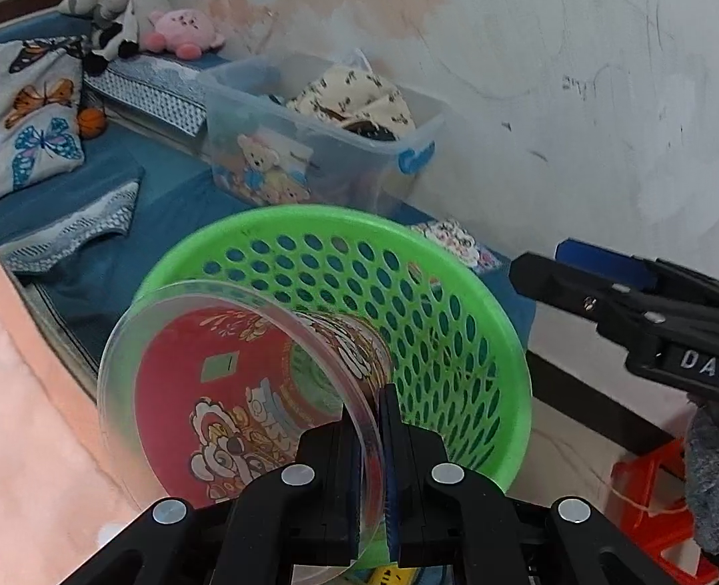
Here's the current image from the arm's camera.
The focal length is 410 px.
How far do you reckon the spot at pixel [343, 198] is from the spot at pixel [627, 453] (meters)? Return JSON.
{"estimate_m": 1.141}

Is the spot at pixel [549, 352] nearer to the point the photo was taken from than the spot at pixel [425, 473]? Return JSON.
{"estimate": false}

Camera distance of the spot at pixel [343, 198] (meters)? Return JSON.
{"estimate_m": 0.687}

